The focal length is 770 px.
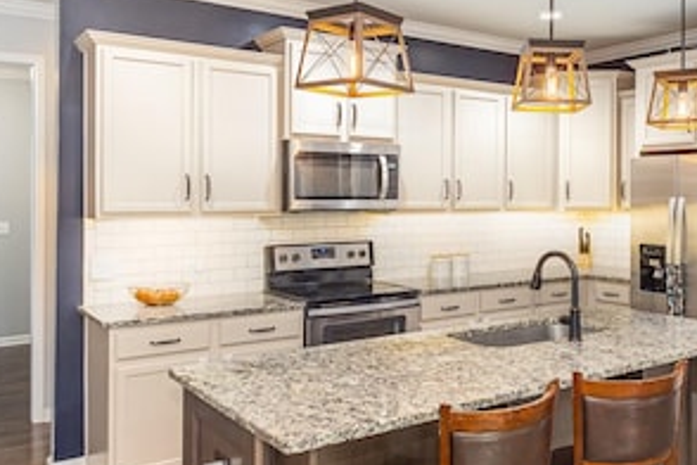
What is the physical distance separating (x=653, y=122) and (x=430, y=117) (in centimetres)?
230

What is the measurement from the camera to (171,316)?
13.4 feet

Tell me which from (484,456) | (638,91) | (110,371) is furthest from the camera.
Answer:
(638,91)

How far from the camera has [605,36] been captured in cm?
563

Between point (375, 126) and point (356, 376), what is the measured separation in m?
2.66

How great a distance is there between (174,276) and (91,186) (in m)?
0.73

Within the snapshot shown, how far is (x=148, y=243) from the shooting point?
4.62m

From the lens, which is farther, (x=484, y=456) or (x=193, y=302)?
(x=193, y=302)

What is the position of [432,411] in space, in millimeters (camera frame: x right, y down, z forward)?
(232, 479, 2070)

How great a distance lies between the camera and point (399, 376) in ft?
8.10

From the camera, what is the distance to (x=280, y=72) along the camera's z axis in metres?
4.61

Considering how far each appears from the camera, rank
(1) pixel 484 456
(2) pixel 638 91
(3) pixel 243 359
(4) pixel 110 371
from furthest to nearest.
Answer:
(2) pixel 638 91 > (4) pixel 110 371 > (3) pixel 243 359 > (1) pixel 484 456

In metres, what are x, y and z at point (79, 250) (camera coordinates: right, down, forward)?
(-1.42, 0.09, 4.47)

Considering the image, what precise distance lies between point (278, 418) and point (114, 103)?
2639 millimetres

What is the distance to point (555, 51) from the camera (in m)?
2.67

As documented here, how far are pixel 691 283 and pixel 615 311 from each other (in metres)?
1.33

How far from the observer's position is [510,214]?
6001 millimetres

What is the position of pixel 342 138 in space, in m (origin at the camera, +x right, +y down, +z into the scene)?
(-0.02, -0.58, 4.78)

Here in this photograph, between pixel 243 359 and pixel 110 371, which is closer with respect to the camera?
pixel 243 359

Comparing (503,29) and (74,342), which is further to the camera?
(503,29)

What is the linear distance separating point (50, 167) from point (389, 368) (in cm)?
353

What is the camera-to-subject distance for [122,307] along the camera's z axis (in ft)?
14.5

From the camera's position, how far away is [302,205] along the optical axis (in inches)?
183
